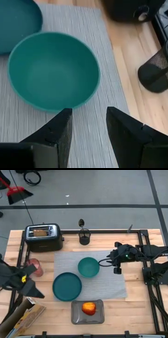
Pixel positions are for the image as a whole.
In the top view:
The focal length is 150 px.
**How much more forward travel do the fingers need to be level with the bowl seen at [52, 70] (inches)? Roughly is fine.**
About 8 inches along the axis.

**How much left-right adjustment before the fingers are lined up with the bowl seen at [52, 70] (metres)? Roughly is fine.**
Roughly 0.06 metres left.

